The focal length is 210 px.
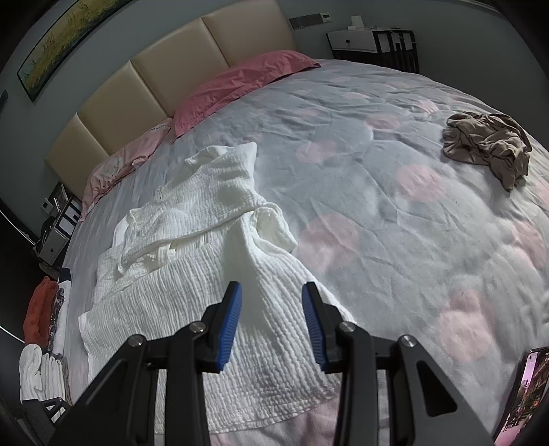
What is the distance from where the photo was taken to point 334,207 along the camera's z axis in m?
0.252

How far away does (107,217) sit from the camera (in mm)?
626

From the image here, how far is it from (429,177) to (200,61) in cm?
128.6

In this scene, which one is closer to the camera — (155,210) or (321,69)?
(155,210)

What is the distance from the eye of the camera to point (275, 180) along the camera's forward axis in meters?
0.329

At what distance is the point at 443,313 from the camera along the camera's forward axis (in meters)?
0.134

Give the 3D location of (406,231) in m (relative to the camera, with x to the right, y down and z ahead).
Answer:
(0.147, 0.000, 0.195)

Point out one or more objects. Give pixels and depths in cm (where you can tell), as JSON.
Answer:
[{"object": "pink pillows", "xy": [240, 86], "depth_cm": 75.6}, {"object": "crumpled tan garment", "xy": [487, 144]}, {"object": "bed", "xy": [395, 213], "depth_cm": 21.3}, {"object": "white crinkle-weave garment", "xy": [192, 309], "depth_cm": 24.1}]

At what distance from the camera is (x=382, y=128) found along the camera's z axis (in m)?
0.312

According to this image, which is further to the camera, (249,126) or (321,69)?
(321,69)

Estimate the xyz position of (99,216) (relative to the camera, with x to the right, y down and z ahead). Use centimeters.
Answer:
(-76.1, -6.4, 69.5)

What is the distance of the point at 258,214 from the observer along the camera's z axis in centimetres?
27.6

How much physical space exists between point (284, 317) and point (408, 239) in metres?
0.152

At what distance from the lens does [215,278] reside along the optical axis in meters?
0.246

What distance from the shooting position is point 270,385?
0.522 feet

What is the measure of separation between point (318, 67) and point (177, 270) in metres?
0.953

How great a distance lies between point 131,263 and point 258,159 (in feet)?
1.042

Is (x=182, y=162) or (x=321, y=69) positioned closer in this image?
(x=182, y=162)
